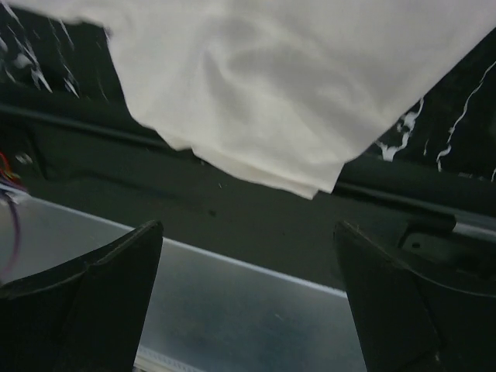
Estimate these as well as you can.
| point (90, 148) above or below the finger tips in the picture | above |
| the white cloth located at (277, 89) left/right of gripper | right |
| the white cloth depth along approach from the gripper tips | 0.126 m |
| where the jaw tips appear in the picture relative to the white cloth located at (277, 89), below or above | below |
